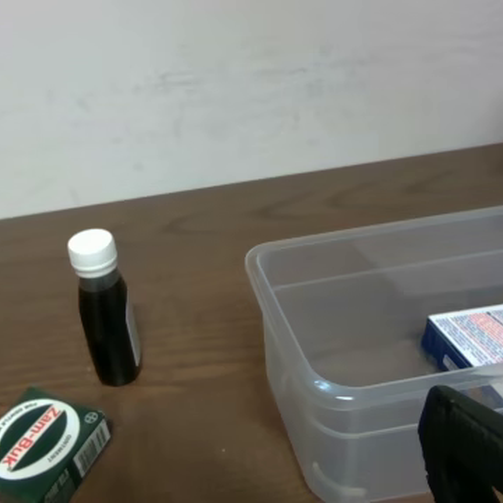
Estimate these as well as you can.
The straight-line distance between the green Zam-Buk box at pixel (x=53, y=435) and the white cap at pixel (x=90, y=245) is 12.1 centimeters.
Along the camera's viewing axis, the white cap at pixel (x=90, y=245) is 29.8 centimeters out.
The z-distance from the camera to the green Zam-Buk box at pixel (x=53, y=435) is 27.9 centimeters.
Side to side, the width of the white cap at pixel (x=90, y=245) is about 2.9 centimeters.
